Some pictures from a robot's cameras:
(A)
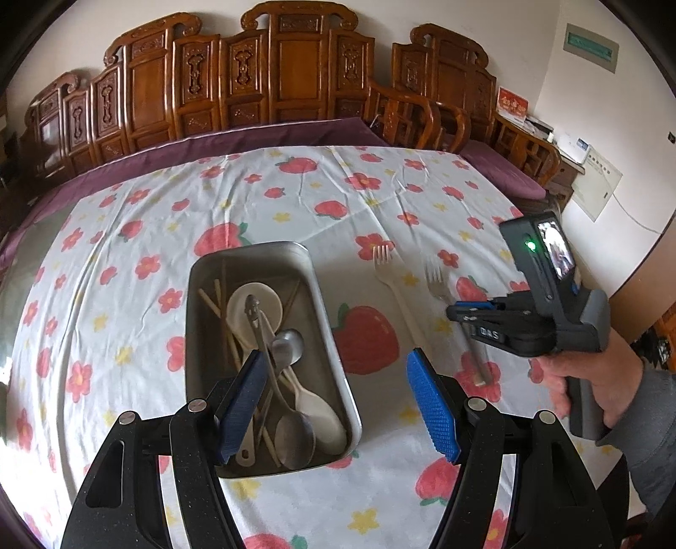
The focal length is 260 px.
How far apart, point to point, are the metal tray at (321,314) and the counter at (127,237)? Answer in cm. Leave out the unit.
36
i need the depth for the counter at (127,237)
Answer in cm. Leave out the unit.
32
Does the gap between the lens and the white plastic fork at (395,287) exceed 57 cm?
no
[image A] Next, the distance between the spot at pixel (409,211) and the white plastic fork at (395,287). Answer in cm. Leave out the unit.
17
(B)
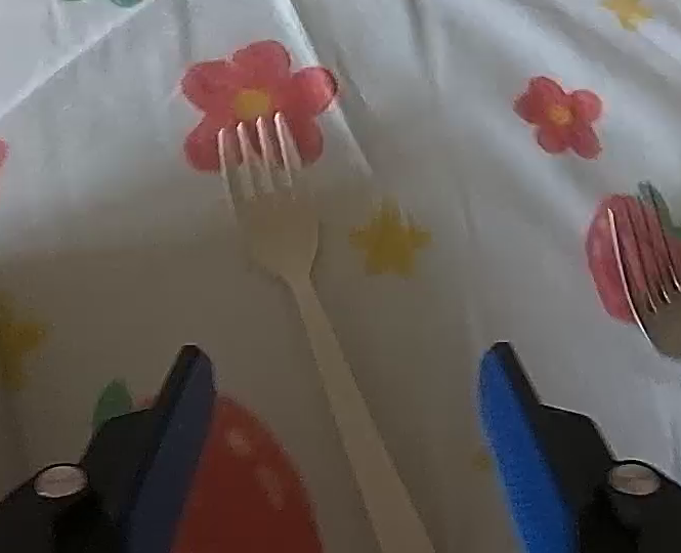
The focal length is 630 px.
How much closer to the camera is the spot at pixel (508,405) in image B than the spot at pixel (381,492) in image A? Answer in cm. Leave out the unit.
6
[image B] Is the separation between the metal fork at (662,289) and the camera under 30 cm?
yes
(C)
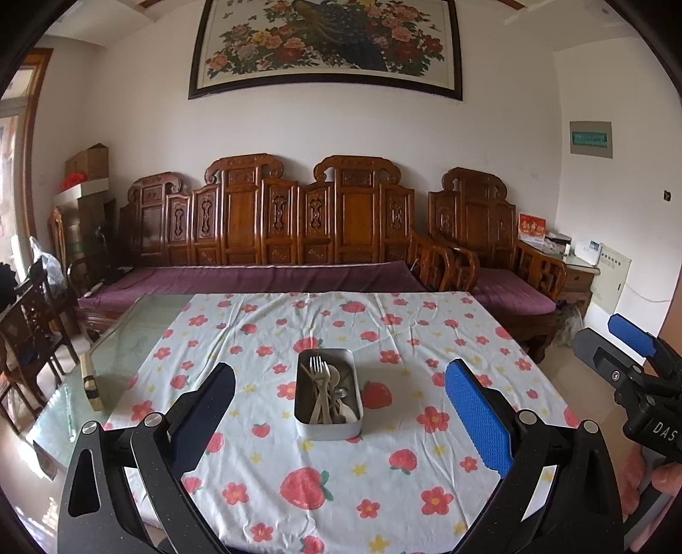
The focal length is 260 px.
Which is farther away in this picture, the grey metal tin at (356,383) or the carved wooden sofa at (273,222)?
carved wooden sofa
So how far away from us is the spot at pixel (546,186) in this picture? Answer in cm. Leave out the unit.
149
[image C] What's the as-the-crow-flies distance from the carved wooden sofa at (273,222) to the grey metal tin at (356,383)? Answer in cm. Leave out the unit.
124
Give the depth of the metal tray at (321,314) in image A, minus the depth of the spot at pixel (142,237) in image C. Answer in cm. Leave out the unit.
-123
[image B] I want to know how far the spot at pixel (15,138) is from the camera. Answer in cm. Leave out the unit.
20
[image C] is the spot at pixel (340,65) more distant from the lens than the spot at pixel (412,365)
yes
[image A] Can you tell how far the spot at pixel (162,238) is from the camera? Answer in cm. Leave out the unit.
32
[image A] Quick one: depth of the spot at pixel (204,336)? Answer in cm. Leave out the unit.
22
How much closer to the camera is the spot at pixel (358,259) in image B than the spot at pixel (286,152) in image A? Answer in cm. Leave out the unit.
32
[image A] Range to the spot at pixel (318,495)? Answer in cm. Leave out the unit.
16
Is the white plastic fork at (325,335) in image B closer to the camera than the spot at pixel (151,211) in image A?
yes
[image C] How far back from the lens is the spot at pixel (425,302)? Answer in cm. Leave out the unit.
91
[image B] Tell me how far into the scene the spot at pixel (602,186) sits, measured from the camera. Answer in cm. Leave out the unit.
21
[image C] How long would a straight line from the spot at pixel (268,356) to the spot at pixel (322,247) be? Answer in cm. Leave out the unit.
101
